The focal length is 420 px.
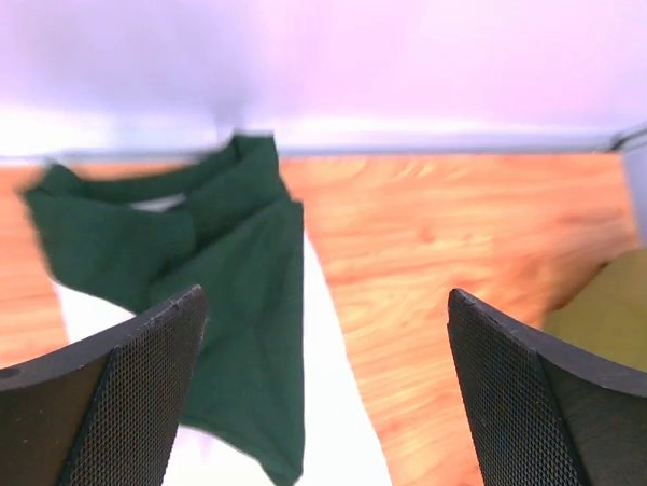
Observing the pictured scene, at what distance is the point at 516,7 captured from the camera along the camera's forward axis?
0.271 metres

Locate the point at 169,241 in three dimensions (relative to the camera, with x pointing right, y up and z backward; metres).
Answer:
(-0.117, 0.001, -0.319)

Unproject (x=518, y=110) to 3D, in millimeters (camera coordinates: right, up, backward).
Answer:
(217, 148, -463)

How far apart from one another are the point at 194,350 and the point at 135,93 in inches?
8.84

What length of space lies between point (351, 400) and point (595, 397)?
32.4 centimetres

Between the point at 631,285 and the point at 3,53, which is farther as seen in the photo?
the point at 631,285

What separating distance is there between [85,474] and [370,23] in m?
0.267

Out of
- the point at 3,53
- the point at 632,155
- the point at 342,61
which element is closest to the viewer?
the point at 3,53

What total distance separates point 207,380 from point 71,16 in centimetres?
23.9

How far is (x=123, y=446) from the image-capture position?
0.091 meters

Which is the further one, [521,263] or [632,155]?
[632,155]

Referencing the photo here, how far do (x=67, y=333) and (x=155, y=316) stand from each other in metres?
0.222

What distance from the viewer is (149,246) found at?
31.3 centimetres

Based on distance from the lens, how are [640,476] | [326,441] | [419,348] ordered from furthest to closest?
1. [419,348]
2. [326,441]
3. [640,476]

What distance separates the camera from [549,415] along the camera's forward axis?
8.0cm

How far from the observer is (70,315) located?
0.292 m

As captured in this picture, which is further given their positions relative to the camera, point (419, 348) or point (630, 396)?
point (419, 348)

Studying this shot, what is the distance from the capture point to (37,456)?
0.213ft

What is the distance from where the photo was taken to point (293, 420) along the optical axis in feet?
1.075

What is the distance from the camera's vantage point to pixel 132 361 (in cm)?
9.6

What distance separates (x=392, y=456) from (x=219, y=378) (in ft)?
0.599

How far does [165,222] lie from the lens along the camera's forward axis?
0.320 metres

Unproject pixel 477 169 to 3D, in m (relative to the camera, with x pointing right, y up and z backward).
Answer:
(0.179, 0.085, -0.486)
